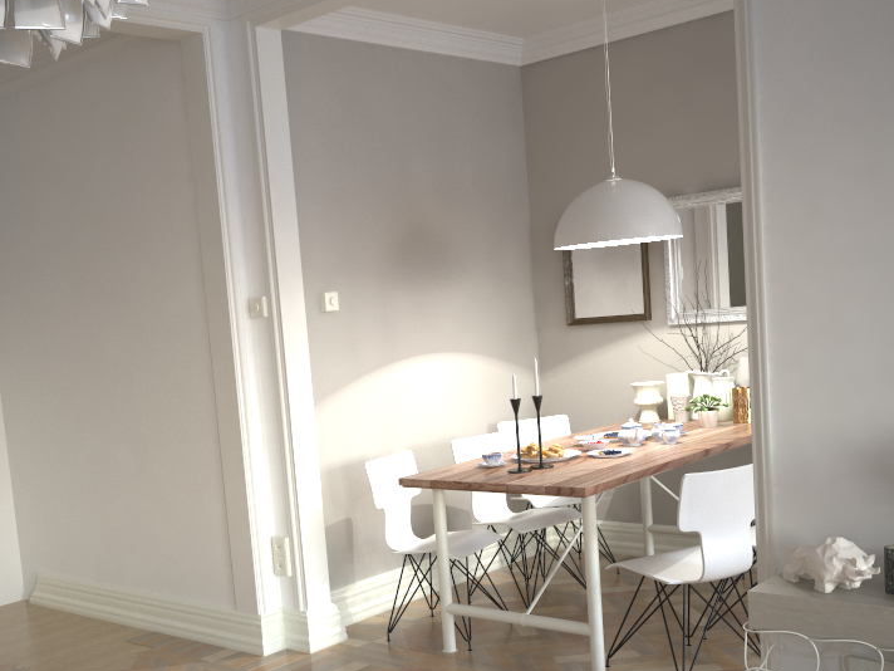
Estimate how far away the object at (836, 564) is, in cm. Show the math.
Opposite edges: (782, 574), (875, 556)
Physical size ≈ 25.4 cm
Size in the image = √((875 − 782)² + (574 − 556)²) = 95 px
Focal length ≈ 1110 px
Depth = focal length × physical size ÷ size in the image = 1110 × 25.4 ÷ 95 = 296.8 cm
